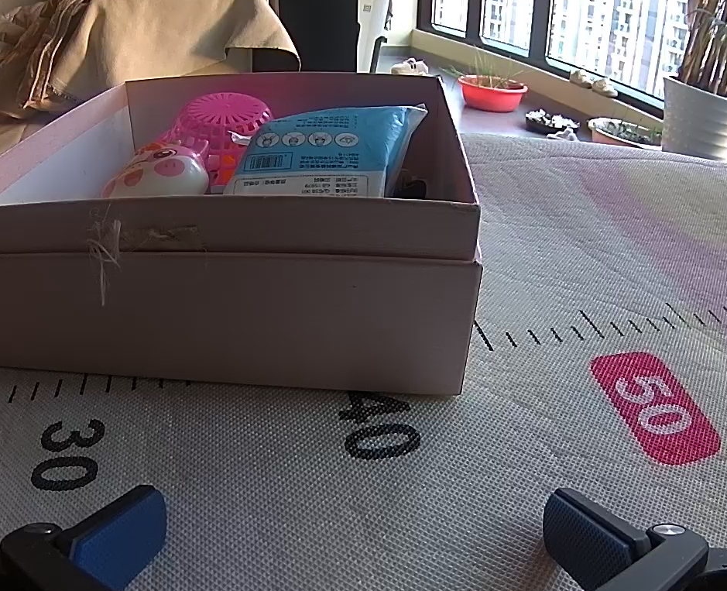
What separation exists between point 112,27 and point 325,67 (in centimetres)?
73.5

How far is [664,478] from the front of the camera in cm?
15.6

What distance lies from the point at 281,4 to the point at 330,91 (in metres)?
1.078

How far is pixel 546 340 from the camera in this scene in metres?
0.214

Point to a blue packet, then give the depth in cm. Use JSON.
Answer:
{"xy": [327, 151], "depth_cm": 21.8}

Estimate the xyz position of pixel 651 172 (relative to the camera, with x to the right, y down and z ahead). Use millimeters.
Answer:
(189, -85, 342)

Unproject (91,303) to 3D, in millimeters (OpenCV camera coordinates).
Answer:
(-88, 1, 173)

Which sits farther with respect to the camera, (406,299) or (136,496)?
(406,299)

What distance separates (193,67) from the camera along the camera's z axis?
2.681 ft

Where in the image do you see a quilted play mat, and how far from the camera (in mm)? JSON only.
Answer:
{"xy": [502, 453], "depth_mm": 167}

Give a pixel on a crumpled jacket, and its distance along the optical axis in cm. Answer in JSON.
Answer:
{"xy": [34, 26], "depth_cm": 80.2}

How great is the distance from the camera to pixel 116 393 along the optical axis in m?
0.185

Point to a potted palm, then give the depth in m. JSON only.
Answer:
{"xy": [711, 97], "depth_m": 1.497}

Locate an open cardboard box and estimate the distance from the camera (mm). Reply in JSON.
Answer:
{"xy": [207, 314], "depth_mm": 172}

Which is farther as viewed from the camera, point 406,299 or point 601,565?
point 406,299

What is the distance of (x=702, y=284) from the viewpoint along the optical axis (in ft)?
0.828

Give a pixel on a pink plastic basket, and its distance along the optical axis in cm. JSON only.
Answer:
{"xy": [223, 124], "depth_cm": 26.9}

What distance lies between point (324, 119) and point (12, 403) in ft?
0.540

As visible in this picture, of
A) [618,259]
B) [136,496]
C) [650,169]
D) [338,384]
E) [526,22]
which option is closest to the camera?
[136,496]

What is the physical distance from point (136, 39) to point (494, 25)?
9.715 ft

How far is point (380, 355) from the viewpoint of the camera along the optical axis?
177mm

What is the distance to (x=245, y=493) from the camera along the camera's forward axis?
0.152 m

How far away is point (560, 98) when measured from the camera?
260.5 cm
